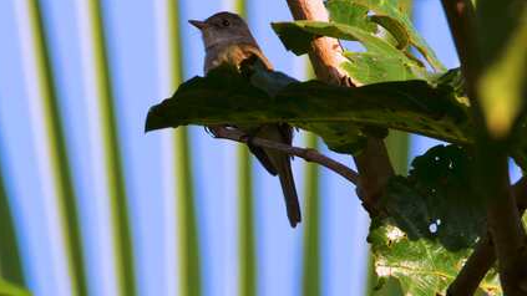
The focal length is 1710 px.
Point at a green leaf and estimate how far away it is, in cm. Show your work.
Location: (315, 107)
Opposite edges: (153, 107), (465, 115)
Size in pixels = sqrt((465 - 153)**2 + (115 - 107)**2) = 312 px
Actual size ~ 19.5 cm
Depth = focal length * actual size / size in pixels = 1710 * 19.5 / 312 = 106.9 cm
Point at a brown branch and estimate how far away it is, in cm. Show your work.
Location: (289, 151)
Opposite edges: (212, 127), (359, 177)
Size in pixels = sqrt((359 - 212)**2 + (177 - 127)**2) = 155 px
Actual size ~ 10.0 cm
Depth = focal length * actual size / size in pixels = 1710 * 10.0 / 155 = 110.3 cm
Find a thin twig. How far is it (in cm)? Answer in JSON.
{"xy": [325, 55], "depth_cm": 115.3}
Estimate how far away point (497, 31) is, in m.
0.667
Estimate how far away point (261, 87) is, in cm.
106.3
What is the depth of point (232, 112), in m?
1.097
